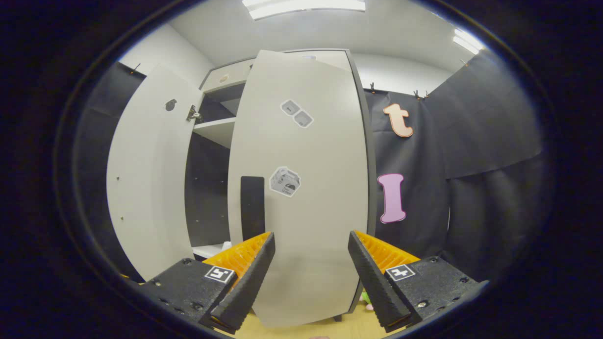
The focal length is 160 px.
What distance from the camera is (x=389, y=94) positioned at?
2.969ft

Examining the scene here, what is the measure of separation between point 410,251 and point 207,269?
40.43 inches

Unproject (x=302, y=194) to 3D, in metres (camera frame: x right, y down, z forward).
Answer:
(0.001, 0.049, 0.273)

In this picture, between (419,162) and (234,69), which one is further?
(419,162)

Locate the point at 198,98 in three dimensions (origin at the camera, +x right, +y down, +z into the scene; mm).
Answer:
(-343, -268, 386)

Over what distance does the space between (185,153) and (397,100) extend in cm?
126.4

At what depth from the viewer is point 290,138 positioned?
0.286m

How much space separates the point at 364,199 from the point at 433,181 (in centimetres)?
78.3

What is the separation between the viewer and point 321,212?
0.271 metres

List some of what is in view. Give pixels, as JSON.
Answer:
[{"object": "black vertical bar handle", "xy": [252, 208]}]

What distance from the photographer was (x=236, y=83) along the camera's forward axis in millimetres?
394

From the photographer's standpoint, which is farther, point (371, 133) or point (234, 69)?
point (234, 69)

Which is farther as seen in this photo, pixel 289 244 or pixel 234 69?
pixel 234 69

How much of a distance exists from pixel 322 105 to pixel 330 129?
6.5cm

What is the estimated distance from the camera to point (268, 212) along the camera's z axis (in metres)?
0.262

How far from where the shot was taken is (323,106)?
0.998ft

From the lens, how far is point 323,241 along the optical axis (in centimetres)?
26.2

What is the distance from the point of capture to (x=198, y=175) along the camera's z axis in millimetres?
442
